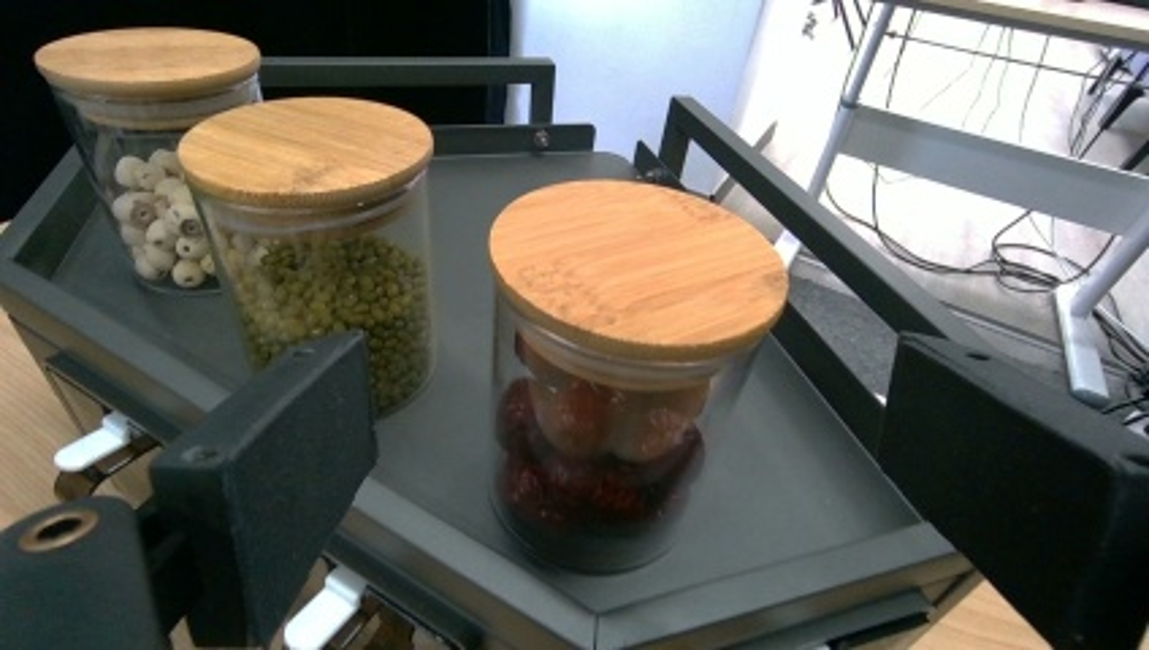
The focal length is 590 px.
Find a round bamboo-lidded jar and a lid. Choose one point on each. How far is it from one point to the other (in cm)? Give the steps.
Round bamboo-lidded jar: pixel (142, 79), depth ≈ 18.6 cm
Lid: pixel (635, 269), depth ≈ 12.6 cm
Offset across the image ≈ 16.4 cm
Depth offset = 18.6 - 12.6 = 6.0 cm
Total distance = √(offset across the image² + depth offset²) = √(16.4² + 6.0²) = 17.5 cm
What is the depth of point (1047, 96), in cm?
215.3
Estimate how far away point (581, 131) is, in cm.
37.3
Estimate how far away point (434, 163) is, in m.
0.352
